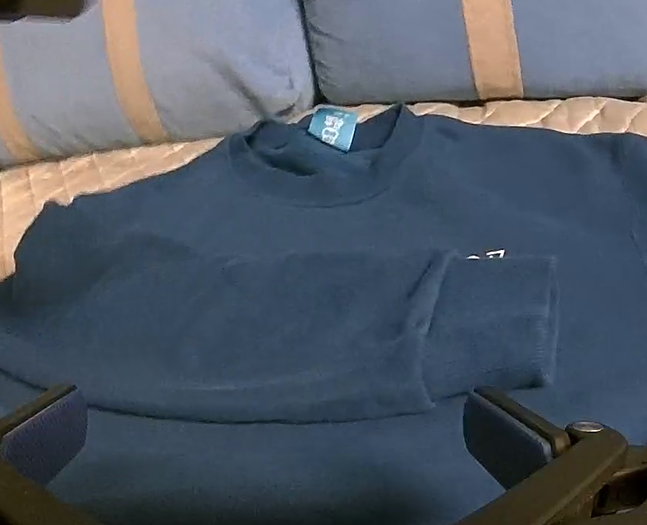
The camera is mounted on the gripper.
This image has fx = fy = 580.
1. Who's closer to the camera, the point at (188, 432) or the point at (332, 237)? Answer in JSON.
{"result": "point at (188, 432)"}
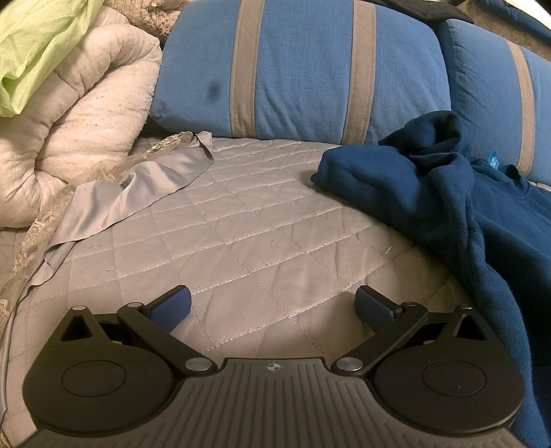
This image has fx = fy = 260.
2. Who's closer to the camera, the point at (129, 260) or the point at (159, 345)? Answer in JSON.
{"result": "point at (159, 345)"}
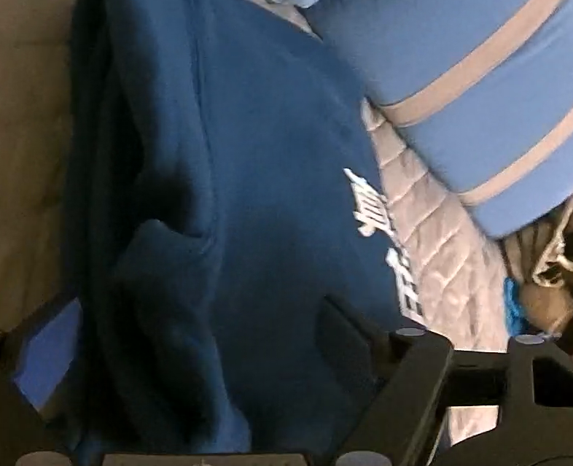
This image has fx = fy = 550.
3. Who's closer to the camera, the point at (67, 71) or the point at (427, 356)? Answer in JSON.
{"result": "point at (427, 356)"}
